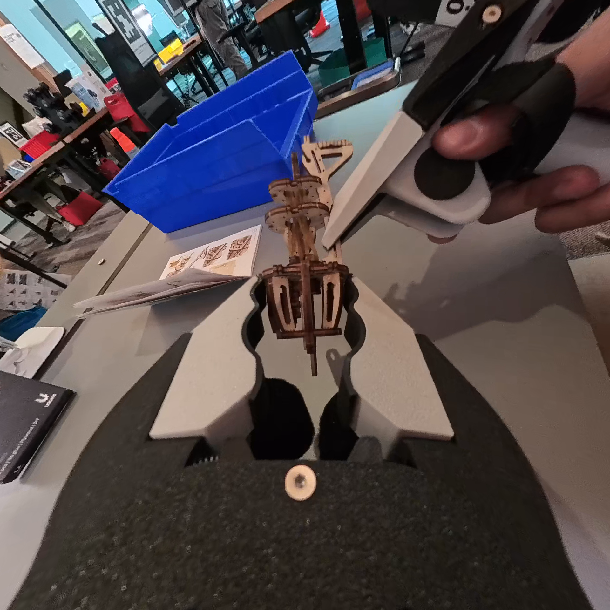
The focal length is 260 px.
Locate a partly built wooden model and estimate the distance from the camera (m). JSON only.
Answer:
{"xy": [297, 211], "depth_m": 0.136}

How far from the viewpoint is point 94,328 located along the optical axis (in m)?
0.380

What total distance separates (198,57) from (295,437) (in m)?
4.700

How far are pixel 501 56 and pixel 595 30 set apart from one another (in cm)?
2.7

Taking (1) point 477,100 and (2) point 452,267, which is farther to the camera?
(2) point 452,267

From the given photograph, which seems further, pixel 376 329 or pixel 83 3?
pixel 83 3

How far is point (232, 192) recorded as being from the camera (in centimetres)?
35.7

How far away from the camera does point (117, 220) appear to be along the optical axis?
2931 millimetres

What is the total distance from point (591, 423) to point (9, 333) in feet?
8.438

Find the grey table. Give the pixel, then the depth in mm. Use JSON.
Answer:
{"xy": [478, 313], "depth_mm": 167}

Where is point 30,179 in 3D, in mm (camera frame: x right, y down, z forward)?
(-3226, -1471, 3003)

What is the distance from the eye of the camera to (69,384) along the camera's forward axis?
0.324m

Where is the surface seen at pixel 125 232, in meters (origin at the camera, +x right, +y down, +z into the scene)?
(-0.394, -0.159, 0.563)

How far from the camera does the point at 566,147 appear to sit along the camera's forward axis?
0.113 metres

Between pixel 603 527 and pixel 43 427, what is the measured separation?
44.4cm

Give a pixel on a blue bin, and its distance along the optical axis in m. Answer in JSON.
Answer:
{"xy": [211, 171], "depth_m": 0.330}

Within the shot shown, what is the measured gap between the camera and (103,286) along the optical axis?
454mm

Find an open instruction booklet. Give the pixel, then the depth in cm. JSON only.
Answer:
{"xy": [211, 260], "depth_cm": 33.6}

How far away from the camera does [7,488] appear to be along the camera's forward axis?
0.266 metres

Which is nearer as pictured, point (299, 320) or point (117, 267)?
point (299, 320)

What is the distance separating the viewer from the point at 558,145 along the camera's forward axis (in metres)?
0.114

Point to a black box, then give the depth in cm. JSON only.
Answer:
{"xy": [23, 422], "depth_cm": 26.9}
